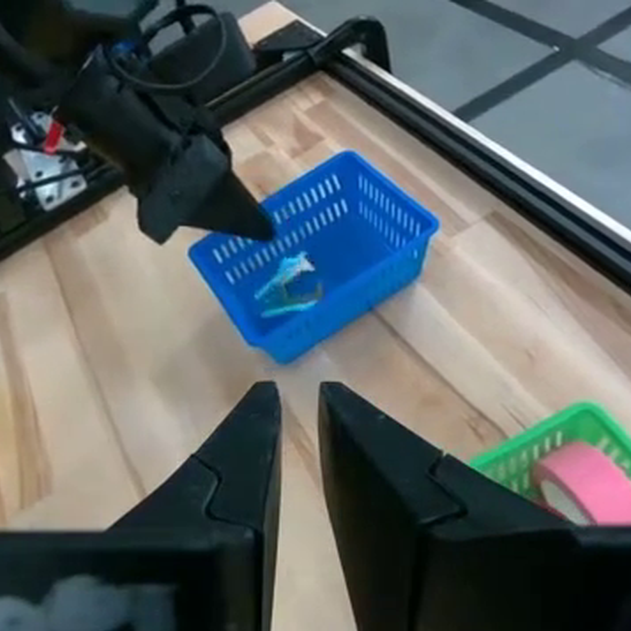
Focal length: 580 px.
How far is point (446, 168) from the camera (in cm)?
49.4
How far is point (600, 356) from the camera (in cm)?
36.6
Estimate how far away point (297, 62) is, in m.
0.621
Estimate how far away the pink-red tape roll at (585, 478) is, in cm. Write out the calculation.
True size ≈ 2.8 cm
Opposite edges: (582, 511), (615, 463)
Size in the image = √((615 - 582)² + (511 - 463)²) = 58 px
Depth = focal length · true size / size in the image = 580 · 2.8 / 58 = 28.0 cm
